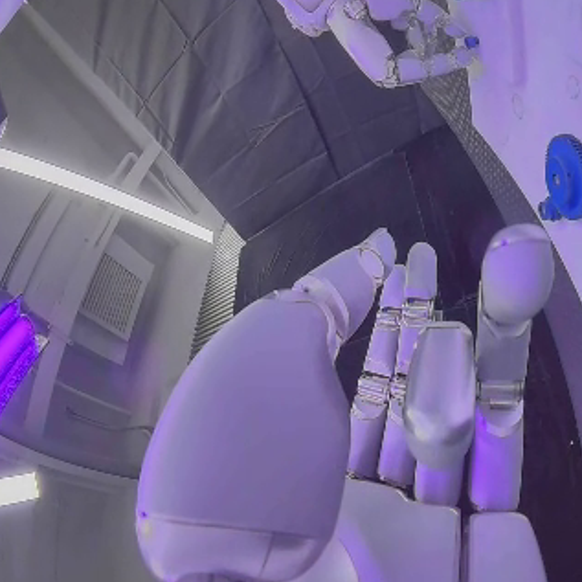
what is distance of point x=167, y=386 to the camera
Answer in m. A rough figure will do. Return JSON.

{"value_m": 1.6}

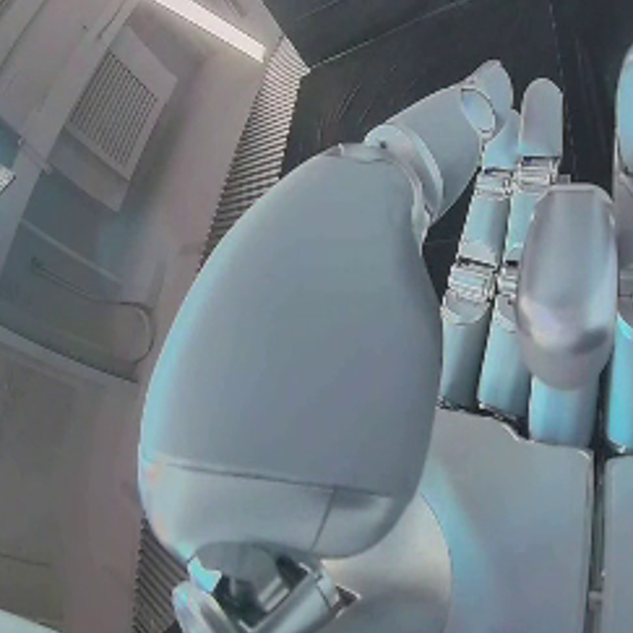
what is distance of point x=128, y=459 to the camera
Answer in m. A rough figure will do. Return JSON.

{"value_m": 1.6}

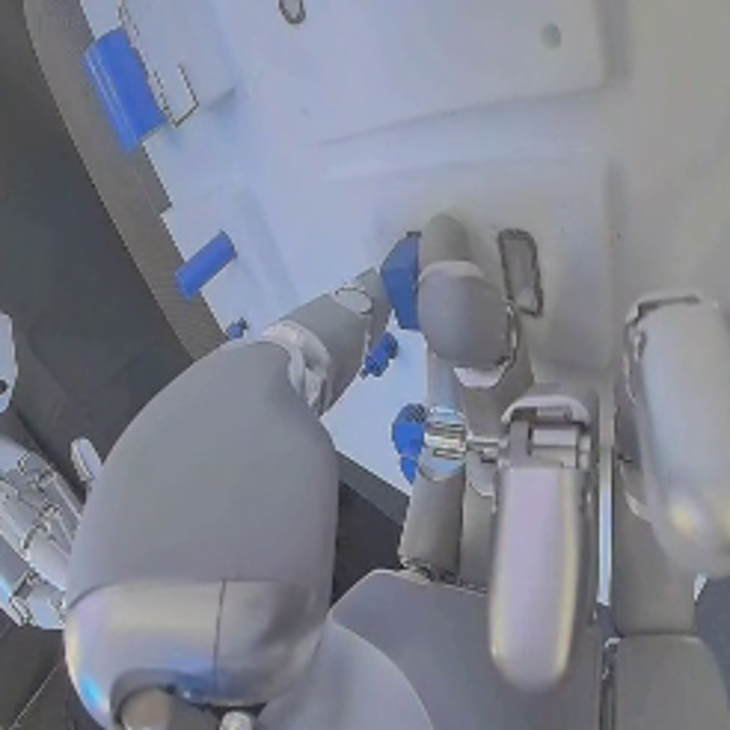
what is distance of point x=81, y=227 to the camera
Answer in m. A rough figure will do. Return JSON.

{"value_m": 0.9}

